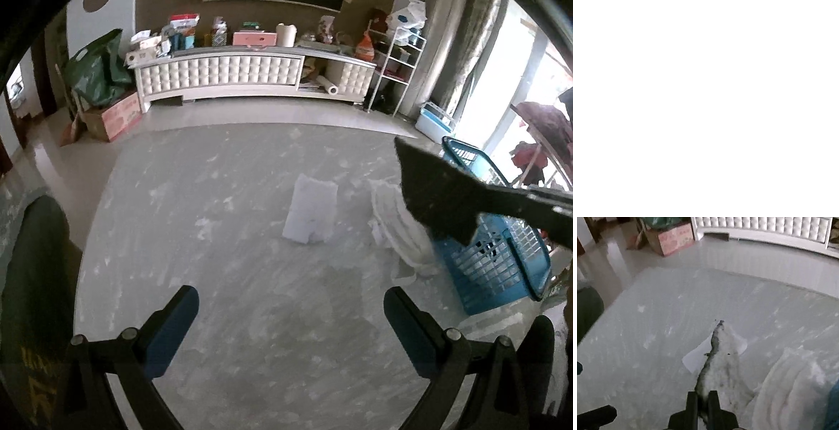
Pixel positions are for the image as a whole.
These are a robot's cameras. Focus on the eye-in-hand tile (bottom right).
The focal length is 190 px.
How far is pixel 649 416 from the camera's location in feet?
0.791

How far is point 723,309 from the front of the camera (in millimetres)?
362

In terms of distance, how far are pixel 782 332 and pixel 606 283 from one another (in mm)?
1499

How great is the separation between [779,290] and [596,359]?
40.5 cm

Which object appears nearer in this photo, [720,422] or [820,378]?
[720,422]

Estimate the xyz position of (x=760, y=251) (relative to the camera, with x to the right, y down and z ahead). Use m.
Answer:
(0.391, -0.555, 1.321)

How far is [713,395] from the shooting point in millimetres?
108

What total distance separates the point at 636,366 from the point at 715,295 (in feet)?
0.696

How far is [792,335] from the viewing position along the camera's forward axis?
0.994 feet

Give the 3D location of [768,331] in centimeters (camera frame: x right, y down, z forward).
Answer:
(10.4, 1.2, 31.4)

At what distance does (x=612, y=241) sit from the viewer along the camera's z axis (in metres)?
2.184

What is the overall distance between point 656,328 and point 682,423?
0.290 m

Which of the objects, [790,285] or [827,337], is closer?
[827,337]

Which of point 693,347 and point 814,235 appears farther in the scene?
point 814,235

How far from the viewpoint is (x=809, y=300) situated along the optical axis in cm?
35.3

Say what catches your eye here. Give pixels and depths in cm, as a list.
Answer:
- grey cloth [725,366]: 13.2 cm

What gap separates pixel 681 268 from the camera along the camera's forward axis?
490 millimetres

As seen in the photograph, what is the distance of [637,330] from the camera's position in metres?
0.360
